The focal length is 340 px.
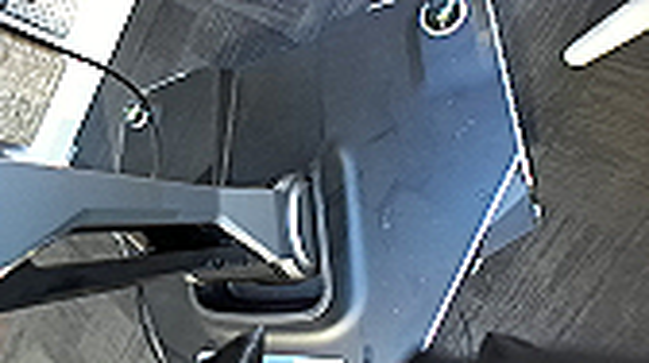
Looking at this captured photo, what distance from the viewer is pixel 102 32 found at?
0.697 m

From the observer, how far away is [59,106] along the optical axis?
694mm

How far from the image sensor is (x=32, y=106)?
2.149ft
